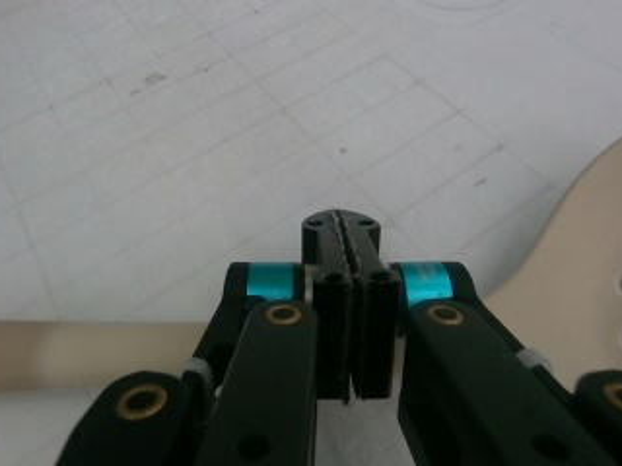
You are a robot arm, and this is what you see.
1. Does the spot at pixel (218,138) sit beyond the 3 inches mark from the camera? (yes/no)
Yes.
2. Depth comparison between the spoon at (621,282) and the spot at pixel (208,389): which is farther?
spoon at (621,282)
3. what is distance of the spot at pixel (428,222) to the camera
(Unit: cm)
12.6
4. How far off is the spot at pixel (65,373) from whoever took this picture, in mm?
92
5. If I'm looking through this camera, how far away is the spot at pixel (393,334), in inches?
2.9
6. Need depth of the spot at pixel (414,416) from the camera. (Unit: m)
0.070
